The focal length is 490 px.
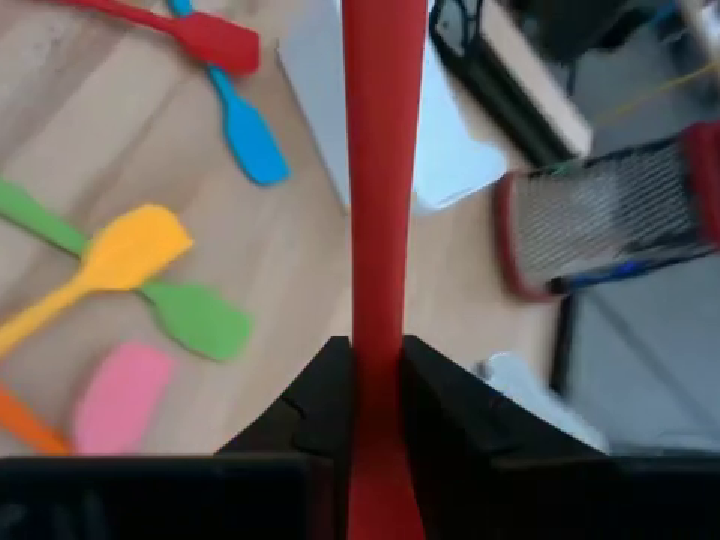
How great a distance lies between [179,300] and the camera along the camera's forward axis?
0.304 metres

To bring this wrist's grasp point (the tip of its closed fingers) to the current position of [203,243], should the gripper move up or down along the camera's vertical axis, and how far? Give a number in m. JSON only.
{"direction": "up", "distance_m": 0.037}

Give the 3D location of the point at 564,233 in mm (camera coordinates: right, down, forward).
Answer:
(211, -38, 519)

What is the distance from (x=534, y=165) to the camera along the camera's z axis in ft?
2.141

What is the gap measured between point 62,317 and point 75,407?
5.1cm

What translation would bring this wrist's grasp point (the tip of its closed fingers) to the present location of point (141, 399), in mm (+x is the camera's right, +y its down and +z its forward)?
(-126, 54, 156)

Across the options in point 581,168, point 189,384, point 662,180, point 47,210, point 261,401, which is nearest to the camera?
point 47,210

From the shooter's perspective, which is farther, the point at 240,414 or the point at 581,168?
the point at 581,168

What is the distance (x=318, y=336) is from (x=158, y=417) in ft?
0.442

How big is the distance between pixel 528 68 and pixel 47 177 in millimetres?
619

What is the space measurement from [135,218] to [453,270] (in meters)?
0.321

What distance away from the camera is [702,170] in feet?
1.419

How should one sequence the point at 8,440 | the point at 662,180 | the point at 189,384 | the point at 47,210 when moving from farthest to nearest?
the point at 662,180 → the point at 189,384 → the point at 47,210 → the point at 8,440

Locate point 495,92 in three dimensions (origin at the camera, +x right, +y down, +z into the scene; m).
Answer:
(0.161, -0.212, 0.593)

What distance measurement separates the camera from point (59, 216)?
26.9cm

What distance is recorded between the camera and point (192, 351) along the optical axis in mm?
309

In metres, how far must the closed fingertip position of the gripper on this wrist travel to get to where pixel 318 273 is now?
0.283

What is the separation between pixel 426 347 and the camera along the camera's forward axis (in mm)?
99

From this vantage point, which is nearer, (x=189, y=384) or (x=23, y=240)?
(x=23, y=240)

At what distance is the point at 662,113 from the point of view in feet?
11.446

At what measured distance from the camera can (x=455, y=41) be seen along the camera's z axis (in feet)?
1.802

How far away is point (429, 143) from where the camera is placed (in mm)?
476

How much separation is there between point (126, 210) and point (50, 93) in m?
0.082

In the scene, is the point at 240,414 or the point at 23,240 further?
the point at 240,414

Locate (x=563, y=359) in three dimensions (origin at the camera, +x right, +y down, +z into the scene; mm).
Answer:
(239, 106, 592)

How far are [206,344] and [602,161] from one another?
42.6 centimetres

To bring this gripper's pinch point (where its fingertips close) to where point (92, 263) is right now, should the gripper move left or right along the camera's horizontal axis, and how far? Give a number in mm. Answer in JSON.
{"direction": "left", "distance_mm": 156}
